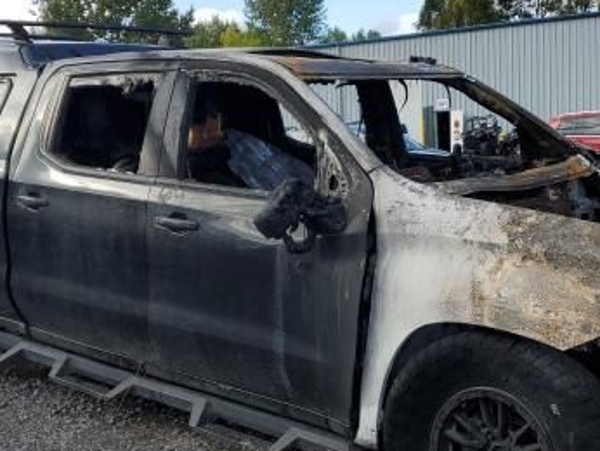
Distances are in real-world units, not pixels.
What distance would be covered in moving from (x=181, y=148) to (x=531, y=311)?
1.79 meters

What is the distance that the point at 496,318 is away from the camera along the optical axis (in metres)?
2.94

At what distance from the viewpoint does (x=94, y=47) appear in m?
5.37

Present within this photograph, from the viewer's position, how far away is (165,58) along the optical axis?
4150 mm

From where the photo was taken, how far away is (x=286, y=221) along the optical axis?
322 cm

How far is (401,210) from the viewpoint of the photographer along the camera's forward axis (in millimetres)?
3229

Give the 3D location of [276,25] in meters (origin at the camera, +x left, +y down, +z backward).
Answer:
(1.73, -15.24, -69.71)

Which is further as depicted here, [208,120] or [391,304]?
[208,120]

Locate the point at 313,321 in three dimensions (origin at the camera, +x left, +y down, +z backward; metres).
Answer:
(-0.05, 0.37, -3.43)

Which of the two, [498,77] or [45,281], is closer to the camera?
[45,281]

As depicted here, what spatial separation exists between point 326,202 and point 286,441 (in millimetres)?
967

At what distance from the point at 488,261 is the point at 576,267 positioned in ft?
1.01

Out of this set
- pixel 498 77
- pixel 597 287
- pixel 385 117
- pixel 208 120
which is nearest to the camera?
pixel 597 287

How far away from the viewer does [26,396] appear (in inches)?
204

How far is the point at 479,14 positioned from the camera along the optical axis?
54076mm

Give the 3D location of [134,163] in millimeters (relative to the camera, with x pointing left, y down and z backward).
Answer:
(761, -283, -4245)

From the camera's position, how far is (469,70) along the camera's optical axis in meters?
31.6

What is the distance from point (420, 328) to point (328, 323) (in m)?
0.37

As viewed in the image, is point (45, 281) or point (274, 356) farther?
point (45, 281)

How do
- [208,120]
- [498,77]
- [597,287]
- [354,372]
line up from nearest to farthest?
[597,287] < [354,372] < [208,120] < [498,77]

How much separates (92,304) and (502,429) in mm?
2119

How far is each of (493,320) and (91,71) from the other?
8.22ft

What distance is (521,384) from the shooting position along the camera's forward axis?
9.57 ft
